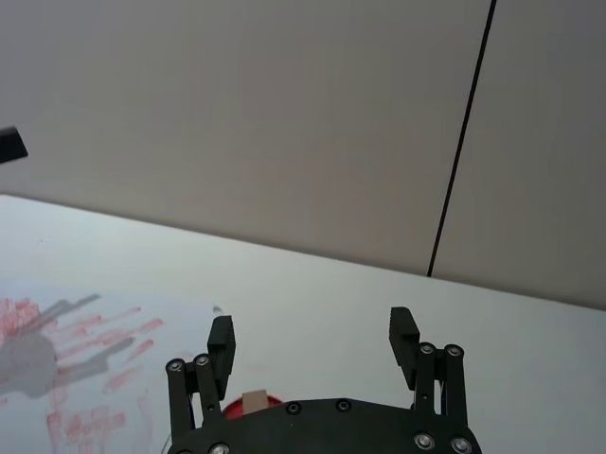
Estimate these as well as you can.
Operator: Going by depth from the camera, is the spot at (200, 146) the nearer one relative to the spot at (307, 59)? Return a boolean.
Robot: False
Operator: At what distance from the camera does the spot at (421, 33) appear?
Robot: 0.328 m.
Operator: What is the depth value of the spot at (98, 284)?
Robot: 0.435 m.
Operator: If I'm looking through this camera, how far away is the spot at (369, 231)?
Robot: 0.463 m.
